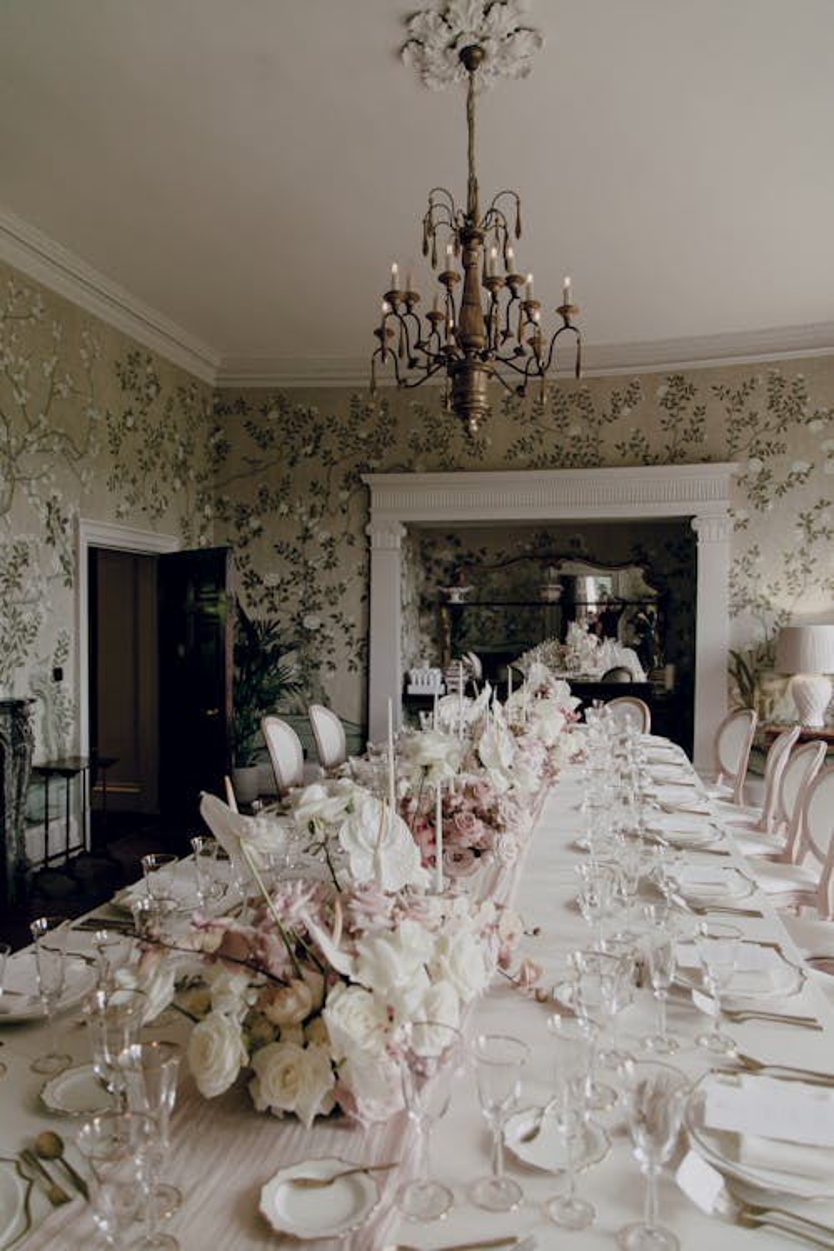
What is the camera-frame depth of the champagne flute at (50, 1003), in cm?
125.7
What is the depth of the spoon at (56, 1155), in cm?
99.4
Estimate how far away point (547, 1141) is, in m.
1.014
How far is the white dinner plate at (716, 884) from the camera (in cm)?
203.1
